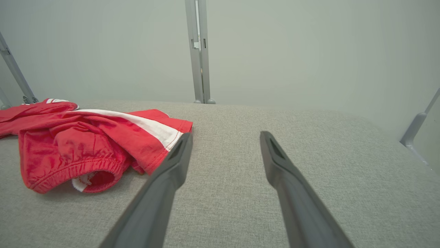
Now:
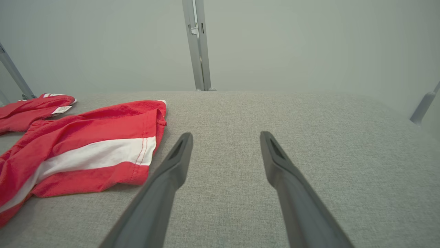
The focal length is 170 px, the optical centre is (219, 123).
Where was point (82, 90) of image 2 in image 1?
[83, 95]
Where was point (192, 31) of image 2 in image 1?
[195, 44]
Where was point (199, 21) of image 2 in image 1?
[202, 36]
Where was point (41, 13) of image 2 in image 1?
[49, 19]
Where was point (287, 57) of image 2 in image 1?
[285, 74]
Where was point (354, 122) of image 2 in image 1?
[344, 141]
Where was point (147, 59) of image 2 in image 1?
[150, 69]
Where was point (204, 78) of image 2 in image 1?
[203, 89]
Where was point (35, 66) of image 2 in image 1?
[39, 70]
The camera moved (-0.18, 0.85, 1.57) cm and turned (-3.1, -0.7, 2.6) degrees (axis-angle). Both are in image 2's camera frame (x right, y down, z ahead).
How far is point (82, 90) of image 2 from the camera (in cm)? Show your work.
Match in image 1: (83, 95)
Lens distortion: small
Corrected for the turn = (83, 95) rotated by (3.1, 0.7, -2.6) degrees = (84, 92)
Shift in x = 84 - 82 = 2 px, too small to triangulate
Estimated depth ≈ 87.3 cm
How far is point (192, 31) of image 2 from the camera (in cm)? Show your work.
Match in image 1: (195, 44)
Lens distortion: small
Corrected for the turn = (195, 44) rotated by (3.1, 0.7, -2.6) degrees = (193, 34)
Shift in y = 34 - 31 = 3 px, too small to triangulate
Estimated depth ≈ 65.5 cm
